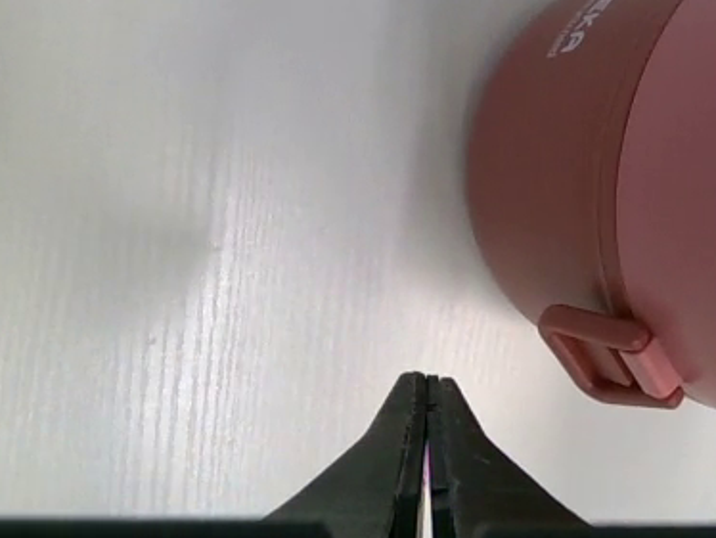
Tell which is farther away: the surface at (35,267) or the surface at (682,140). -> surface at (35,267)
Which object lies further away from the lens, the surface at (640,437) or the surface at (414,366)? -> surface at (640,437)
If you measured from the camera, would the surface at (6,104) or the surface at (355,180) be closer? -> surface at (6,104)
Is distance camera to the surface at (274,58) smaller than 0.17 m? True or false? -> false
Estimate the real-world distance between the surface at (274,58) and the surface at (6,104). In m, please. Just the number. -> 0.079
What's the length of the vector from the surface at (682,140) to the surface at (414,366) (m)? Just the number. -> 0.146
